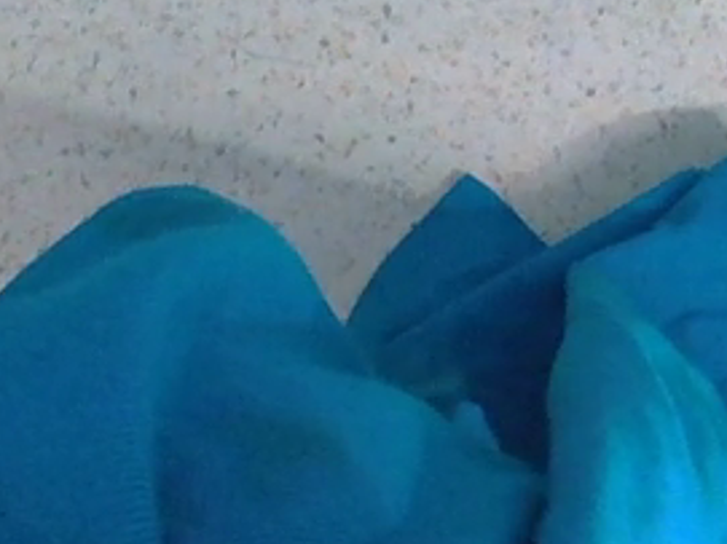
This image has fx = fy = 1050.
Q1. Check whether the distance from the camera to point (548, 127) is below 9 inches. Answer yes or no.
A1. no

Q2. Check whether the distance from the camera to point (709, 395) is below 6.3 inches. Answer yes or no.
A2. no

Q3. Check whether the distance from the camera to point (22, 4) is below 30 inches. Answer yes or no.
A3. yes

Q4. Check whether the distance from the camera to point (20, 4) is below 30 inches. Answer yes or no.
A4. yes

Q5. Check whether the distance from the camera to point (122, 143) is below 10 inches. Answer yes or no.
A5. no

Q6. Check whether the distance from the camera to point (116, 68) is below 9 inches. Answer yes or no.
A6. no

